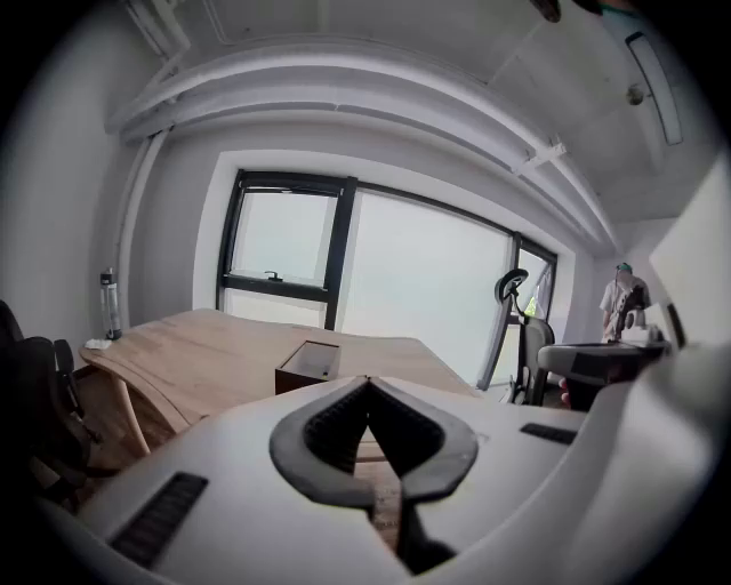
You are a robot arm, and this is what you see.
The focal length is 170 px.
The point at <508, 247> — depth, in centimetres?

145.5 cm

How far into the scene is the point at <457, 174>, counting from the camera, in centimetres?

98.3 cm

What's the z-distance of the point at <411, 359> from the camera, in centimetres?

72.3 cm

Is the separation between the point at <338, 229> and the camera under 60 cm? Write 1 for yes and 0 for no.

0

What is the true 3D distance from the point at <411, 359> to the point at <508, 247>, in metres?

1.654 m

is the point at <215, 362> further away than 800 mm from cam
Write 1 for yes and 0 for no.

0

